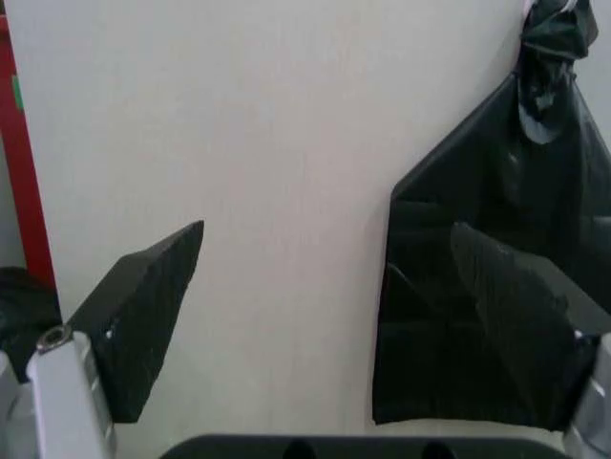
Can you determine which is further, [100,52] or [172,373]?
[172,373]

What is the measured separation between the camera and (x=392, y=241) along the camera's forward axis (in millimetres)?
377

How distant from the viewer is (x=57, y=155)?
0.369 metres

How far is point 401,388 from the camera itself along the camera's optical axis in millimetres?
416

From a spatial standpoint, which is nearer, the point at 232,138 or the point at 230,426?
the point at 232,138

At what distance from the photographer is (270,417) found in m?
0.472

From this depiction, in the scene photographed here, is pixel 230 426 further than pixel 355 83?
Yes

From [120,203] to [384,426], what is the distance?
1.443 ft

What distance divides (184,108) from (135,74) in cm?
5.9

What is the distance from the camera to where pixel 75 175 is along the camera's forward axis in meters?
0.375

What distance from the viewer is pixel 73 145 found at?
1.202 feet

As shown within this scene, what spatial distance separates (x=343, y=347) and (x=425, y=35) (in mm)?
308

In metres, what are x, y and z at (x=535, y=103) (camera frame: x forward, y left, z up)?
(0.337, -0.252, 0.104)

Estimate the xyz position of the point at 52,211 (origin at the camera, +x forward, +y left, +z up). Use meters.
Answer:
(0.386, 0.314, 0.018)

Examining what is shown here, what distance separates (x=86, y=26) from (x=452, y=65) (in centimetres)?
40.1

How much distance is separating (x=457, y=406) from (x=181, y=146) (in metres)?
0.439

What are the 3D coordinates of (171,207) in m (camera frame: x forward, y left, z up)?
(0.386, 0.164, 0.022)

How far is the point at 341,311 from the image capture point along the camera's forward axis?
421mm

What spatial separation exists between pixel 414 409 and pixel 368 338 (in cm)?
9.3

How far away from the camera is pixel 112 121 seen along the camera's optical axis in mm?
360

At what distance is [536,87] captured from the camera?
0.333 metres
